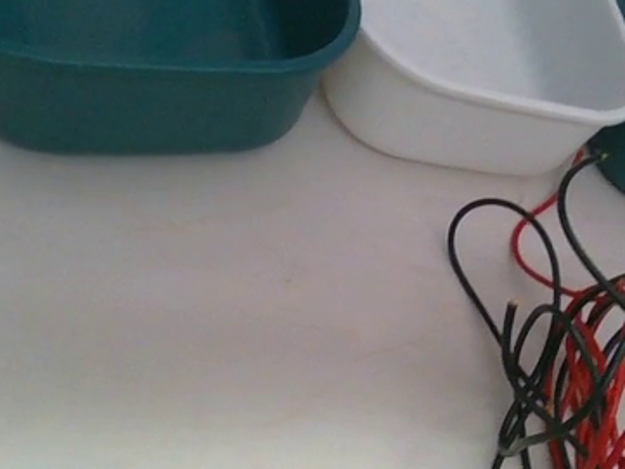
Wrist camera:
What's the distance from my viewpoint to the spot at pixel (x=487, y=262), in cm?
32.2
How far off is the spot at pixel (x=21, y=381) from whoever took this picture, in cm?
23.2
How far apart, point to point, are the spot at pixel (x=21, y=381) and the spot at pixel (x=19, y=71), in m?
0.101
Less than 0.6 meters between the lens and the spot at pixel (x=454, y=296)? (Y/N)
Y
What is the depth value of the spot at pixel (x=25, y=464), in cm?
21.8
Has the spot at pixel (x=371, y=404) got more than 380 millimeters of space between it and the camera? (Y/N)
N
